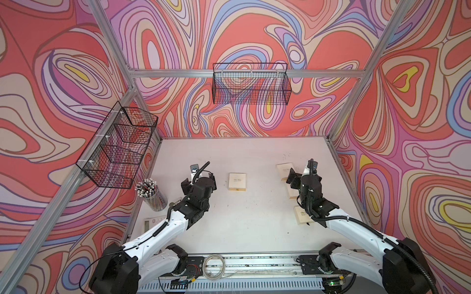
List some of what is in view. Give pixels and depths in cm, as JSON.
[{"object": "clear cup of pens", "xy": [148, 189], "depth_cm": 77.7}, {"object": "coiled clear cable", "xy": [213, 255], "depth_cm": 75.7}]
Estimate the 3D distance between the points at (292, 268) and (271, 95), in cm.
86.5
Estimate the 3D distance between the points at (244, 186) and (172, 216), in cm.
46.1
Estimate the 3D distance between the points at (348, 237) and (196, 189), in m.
0.49
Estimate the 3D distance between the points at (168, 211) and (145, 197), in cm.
29.4
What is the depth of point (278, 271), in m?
0.73
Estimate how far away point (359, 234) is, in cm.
49.3
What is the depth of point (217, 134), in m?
1.24
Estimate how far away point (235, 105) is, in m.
1.08
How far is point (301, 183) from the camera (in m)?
0.64
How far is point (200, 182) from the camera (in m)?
0.62
